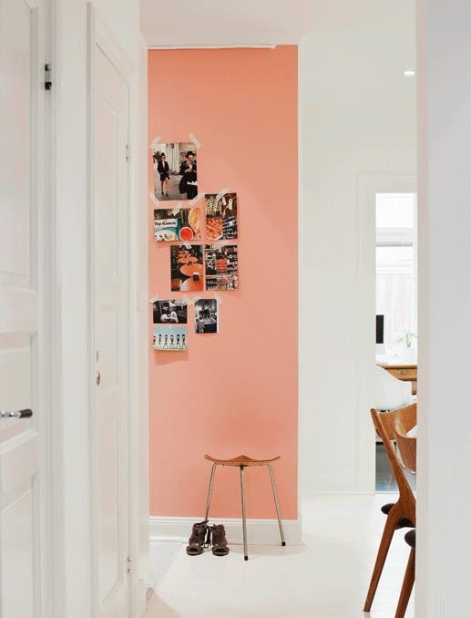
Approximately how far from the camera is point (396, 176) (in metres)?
5.30

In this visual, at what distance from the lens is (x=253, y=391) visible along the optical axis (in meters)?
4.13

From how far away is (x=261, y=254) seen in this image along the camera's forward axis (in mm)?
4129

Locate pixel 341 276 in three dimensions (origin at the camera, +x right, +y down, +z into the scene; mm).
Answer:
(753, -231, 5270)

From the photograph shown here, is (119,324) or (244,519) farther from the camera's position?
(244,519)

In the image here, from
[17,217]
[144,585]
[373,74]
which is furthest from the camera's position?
[373,74]

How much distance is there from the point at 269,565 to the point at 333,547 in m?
0.48

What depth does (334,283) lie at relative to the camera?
5.27 meters

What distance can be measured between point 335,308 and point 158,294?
5.21 ft

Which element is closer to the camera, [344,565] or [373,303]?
[344,565]

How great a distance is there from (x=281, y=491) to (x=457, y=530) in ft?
7.68

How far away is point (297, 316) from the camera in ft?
13.5

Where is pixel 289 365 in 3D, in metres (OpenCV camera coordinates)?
(0.30, 0.32, 4.11)

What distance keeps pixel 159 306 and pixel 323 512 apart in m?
1.73

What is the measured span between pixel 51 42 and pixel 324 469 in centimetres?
389

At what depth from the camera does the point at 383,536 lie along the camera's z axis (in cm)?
307

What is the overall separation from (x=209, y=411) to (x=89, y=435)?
185cm

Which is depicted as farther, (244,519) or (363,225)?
(363,225)

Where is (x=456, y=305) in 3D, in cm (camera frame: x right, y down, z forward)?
(55, -1, 184)

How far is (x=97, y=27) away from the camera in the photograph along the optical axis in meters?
2.42

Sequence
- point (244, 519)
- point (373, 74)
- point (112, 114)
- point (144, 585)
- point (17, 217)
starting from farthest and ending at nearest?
point (373, 74) > point (244, 519) > point (144, 585) > point (112, 114) > point (17, 217)

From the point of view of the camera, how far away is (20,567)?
1.80 m

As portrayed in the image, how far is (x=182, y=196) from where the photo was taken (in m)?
4.18
